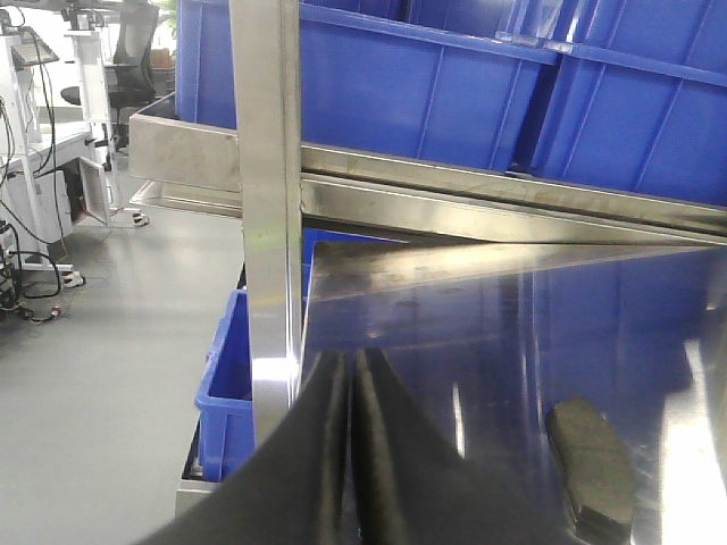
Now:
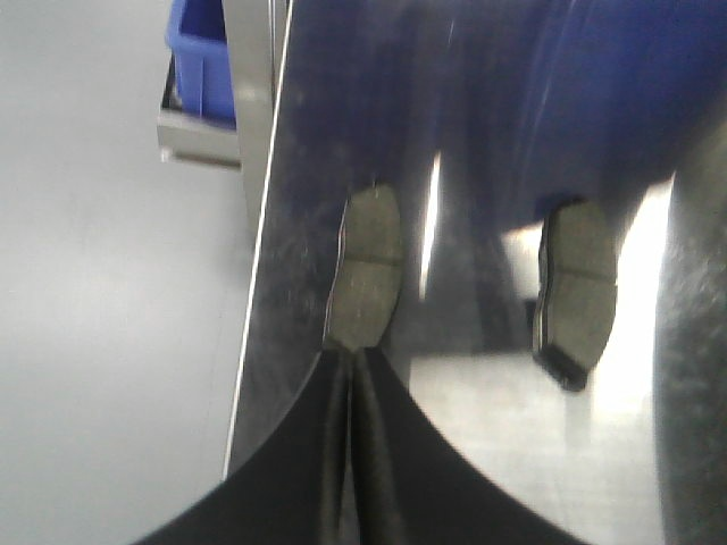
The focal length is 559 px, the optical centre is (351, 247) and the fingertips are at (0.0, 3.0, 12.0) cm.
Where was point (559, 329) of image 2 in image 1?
[583, 492]
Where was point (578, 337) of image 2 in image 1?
[604, 497]
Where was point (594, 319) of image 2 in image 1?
[614, 481]
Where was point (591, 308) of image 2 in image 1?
[607, 473]
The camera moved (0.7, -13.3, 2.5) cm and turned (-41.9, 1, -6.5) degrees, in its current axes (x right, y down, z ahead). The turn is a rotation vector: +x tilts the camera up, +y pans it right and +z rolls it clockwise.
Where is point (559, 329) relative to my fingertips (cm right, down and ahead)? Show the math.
Same point in image 1: (583, 492)
Lens distortion: small
Without the rotation = (583, 492) rotated by (41.9, -1, 6.5) degrees = (556, 87)
Disparity in y = 87 - 329 = -242 px
Pixels from centre = 87 - 247 = -160 px
Depth = (focal length * move down - pixels from centre * move ahead) / disparity = (559 * (-13.3) - (-160) * 2.5) / (-242) = (-7434.7 - (-400)) / (-242) = -7034.7 / (-242) = 29.1 cm
Right of the camera = (x - centre x) * depth / focal length = (559 - 351) * 29.1 / 559 = 10.8 cm
Down from the camera = (y - centre y) * depth / focal length = (329 - 247) * 29.1 / 559 = 4.3 cm
From the fingertips = (right, down, depth) - fingertips = (10.8, 4.3, 29.1) - (0.0, 3.0, 12.0) = (10.8, 1.3, 17.1) cm
Would closing now pinch that exact spot? no
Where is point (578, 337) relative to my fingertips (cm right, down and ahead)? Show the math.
Same point in image 1: (604, 497)
Lens distortion: small
Without the rotation = (604, 497) rotated by (41.9, -1, 6.5) degrees = (573, 94)
Disparity in y = 94 - 337 = -243 px
Pixels from centre = 94 - 247 = -153 px
Depth = (focal length * move down - pixels from centre * move ahead) / disparity = (559 * (-13.3) - (-153) * 2.5) / (-243) = (-7434.7 - (-382.5)) / (-243) = -7052.2 / (-243) = 29.0 cm
Right of the camera = (x - centre x) * depth / focal length = (578 - 351) * 29.0 / 559 = 11.8 cm
Down from the camera = (y - centre y) * depth / focal length = (337 - 247) * 29.0 / 559 = 4.7 cm
From the fingertips = (right, down, depth) - fingertips = (11.8, 4.7, 29.0) - (0.0, 3.0, 12.0) = (11.8, 1.7, 17.0) cm
Would closing now pinch that exact spot? no
